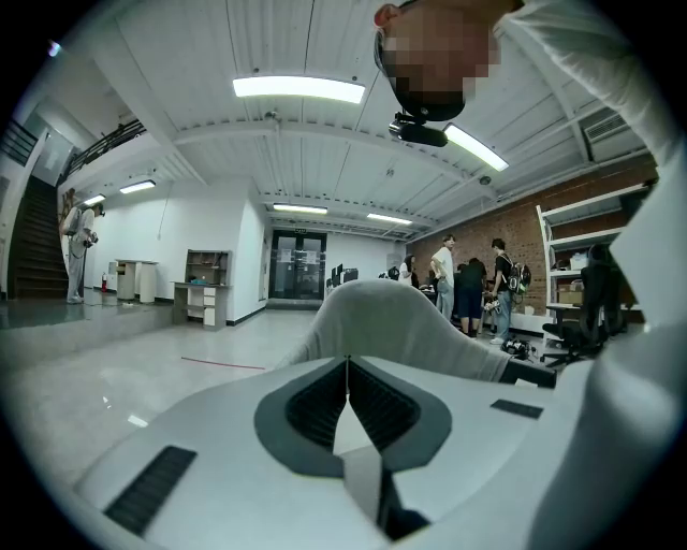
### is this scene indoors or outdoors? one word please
indoors

### is the surface at <348, 251> behind the surface at <371, 167> depth-wise
Yes or no?
Yes

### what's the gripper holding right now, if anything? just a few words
nothing that i can see

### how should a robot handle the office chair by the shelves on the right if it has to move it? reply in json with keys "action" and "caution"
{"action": "push it slowly across the floor instead of lifting it", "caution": "watch out for the people and gear nearby"}

### Camera-to-spot at <397, 322> range? No need to be exact.
Around 38 cm.

### Please tell me the depth of the surface at <329, 132> as seen from the camera. No need to be exact.
Roughly 170 cm.

